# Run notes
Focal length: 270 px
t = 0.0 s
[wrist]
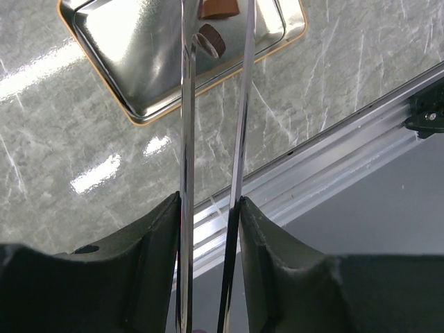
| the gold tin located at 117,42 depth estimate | 26.2 centimetres |
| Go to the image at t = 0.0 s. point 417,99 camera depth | 36.6 centimetres |
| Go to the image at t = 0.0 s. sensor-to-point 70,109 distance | 27.3 centimetres |
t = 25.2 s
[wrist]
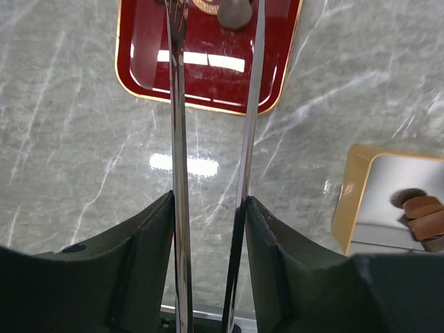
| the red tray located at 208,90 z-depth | 28.5 centimetres |
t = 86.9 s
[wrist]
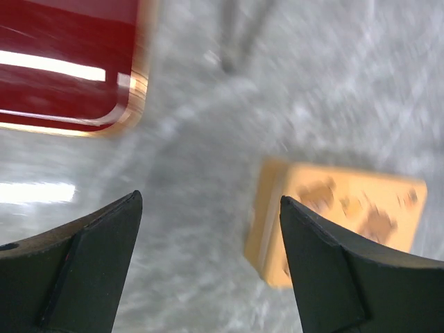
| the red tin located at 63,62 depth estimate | 19.3 centimetres |
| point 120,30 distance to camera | 20.2 centimetres |
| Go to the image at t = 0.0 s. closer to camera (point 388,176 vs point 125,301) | point 125,301 |
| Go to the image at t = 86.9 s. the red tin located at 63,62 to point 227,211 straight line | 18.6 centimetres |
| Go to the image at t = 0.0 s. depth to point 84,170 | 29.8 centimetres |
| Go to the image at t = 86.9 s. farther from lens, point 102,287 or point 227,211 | point 227,211 |
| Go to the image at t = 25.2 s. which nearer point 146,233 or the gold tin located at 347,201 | point 146,233 |
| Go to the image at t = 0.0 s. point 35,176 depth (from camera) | 28.7 centimetres |
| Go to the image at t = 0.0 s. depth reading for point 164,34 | 27.0 centimetres |
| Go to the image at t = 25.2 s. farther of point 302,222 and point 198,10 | point 302,222 |
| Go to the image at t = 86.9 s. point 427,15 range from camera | 31.7 centimetres |
